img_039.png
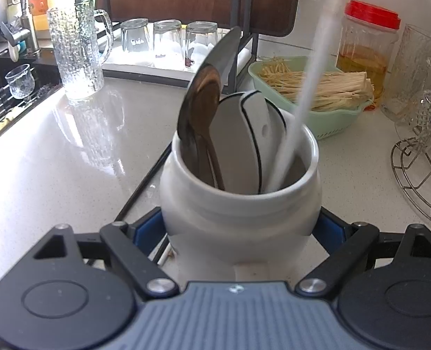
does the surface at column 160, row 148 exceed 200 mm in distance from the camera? yes
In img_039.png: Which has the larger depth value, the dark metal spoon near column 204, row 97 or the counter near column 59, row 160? the counter
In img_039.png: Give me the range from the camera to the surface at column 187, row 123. 95 mm
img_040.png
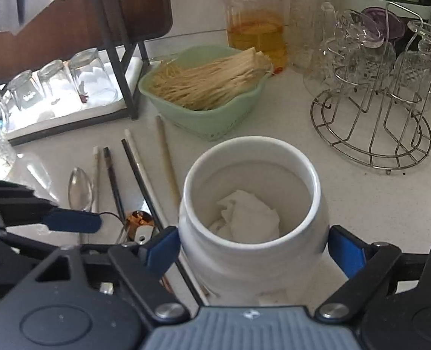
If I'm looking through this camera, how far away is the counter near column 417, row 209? 231 mm
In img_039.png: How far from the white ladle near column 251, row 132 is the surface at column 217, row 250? 52 mm
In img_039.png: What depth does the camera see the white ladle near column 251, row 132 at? 110 mm
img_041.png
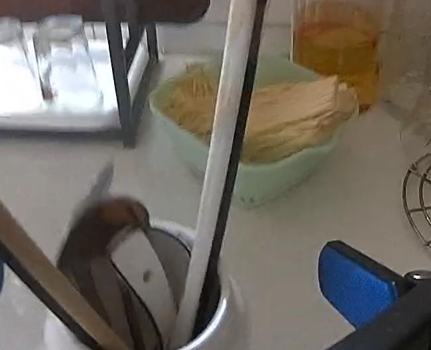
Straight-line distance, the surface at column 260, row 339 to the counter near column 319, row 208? 126 mm
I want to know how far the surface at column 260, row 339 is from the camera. 298 mm
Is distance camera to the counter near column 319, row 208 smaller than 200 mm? no
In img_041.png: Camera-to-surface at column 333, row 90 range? 337 mm
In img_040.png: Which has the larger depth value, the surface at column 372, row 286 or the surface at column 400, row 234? the surface at column 400, row 234
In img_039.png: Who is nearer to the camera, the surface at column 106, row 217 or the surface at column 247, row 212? the surface at column 247, row 212
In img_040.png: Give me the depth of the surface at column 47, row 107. 423 mm
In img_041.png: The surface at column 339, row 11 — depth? 412 mm
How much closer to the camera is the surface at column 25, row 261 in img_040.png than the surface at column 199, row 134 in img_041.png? 264 mm
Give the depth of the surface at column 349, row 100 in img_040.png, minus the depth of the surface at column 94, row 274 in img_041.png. 181 mm
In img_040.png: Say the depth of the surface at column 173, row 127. 360 mm
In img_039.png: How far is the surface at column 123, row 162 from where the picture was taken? 294 mm
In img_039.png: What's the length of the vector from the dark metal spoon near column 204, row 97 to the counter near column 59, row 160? 284 mm
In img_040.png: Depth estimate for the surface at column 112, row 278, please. 88 mm
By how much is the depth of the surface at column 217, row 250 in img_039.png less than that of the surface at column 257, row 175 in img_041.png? 235 mm
